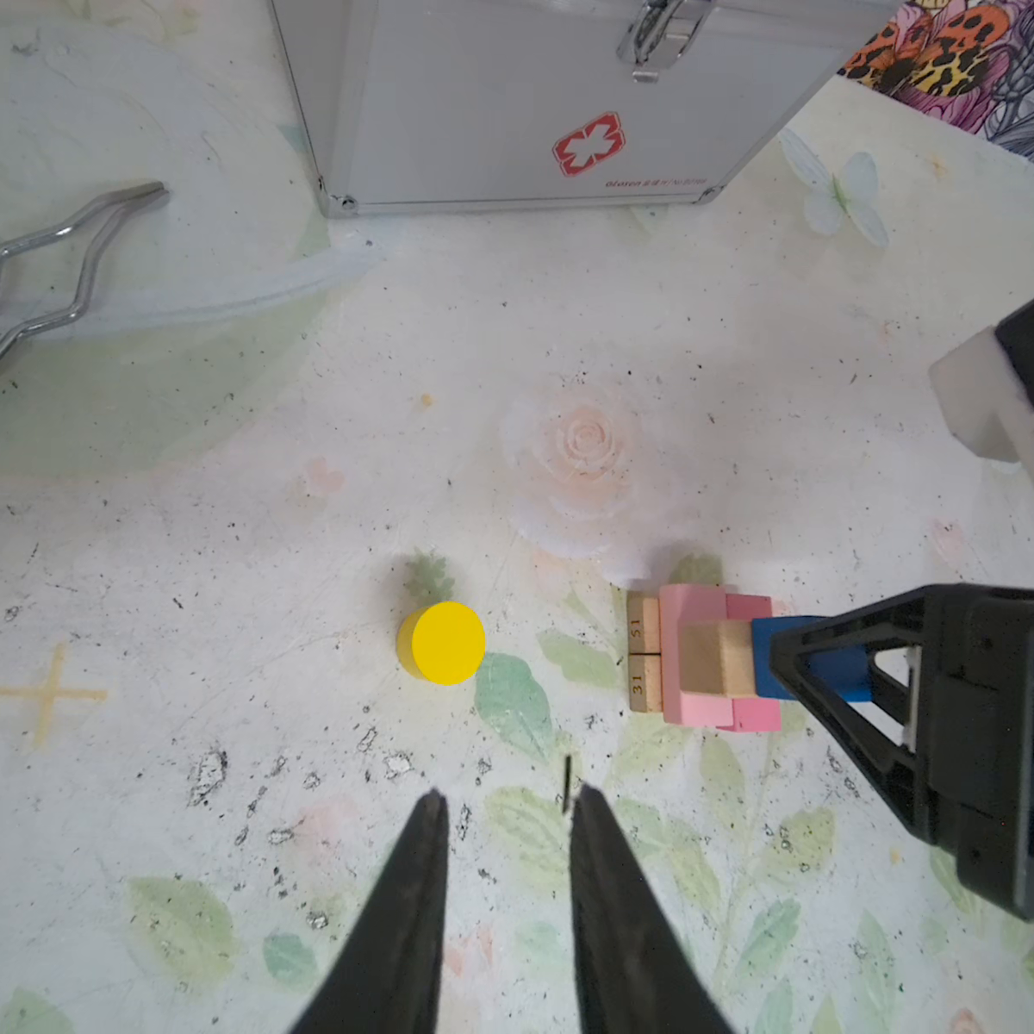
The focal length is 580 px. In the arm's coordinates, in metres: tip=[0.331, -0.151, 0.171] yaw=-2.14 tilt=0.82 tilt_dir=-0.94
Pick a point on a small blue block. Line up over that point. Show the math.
Small blue block: at (840, 665)
Spot straight below the gripper: (365, 742)
Error right in the image ≈ 0.164 m
Error up in the image ≈ 0.027 m
Image right, in the arm's axes = (cos(yaw), sin(yaw)) = (cos(-2.14), sin(-2.14)) = (-0.539, -0.842)
Image up, in the arm's axes = (-sin(yaw), cos(yaw)) = (0.842, -0.539)
Move = error right · image right + error up · image up = 0.164 · (-0.539, -0.842) + 0.027 · (0.842, -0.539) = (-0.066, -0.153) m
Goal = tip + move = (0.331, -0.151) + (-0.066, -0.153) = (0.265, -0.304) m
Distance to move = √((-0.066)² + (-0.153)²) = 0.167 m
Already lined up (within 0.02 m)? 0.167 ≥ 0.02, so no
